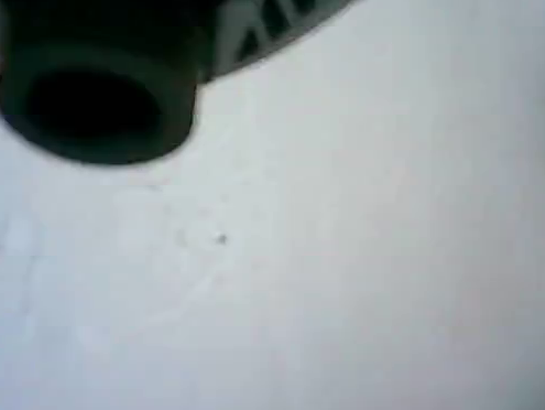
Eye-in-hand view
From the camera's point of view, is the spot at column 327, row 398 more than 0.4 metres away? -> No.
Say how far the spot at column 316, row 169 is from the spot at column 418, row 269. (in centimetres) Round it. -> 8 centimetres.
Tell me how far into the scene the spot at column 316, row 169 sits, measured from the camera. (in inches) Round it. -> 11 inches.
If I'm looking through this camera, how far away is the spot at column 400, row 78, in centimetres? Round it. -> 26 centimetres.
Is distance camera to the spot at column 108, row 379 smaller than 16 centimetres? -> No.
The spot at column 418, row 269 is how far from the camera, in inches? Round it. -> 10 inches.
